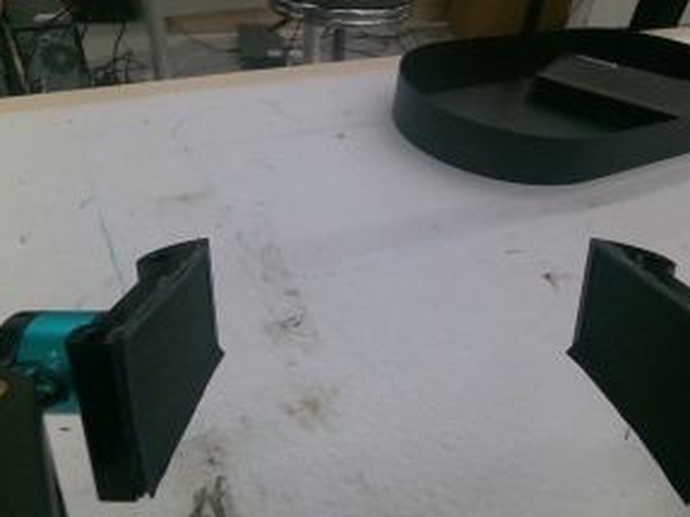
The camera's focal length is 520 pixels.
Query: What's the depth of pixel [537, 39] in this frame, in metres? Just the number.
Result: 0.426
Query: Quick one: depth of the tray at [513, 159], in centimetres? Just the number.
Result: 28.8
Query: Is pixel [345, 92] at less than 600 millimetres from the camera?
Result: yep
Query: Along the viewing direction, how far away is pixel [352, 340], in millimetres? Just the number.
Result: 198
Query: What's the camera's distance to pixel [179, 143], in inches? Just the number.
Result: 12.0
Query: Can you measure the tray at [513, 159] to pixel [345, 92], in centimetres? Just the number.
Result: 14.5
